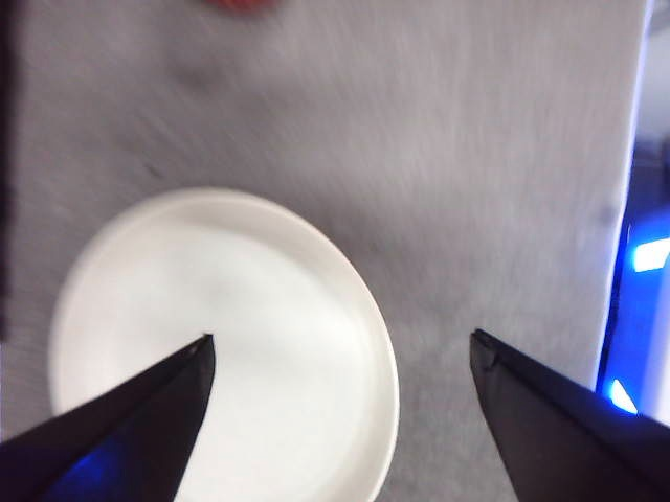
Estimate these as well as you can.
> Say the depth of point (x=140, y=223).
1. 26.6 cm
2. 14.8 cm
1
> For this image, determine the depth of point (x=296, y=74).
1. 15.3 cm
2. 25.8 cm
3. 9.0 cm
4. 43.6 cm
2
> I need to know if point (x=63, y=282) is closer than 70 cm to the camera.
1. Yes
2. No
1
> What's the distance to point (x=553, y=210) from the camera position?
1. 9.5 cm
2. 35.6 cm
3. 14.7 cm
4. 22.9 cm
4
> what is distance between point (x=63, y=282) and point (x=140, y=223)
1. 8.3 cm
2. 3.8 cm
1
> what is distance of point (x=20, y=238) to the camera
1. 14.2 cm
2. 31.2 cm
2
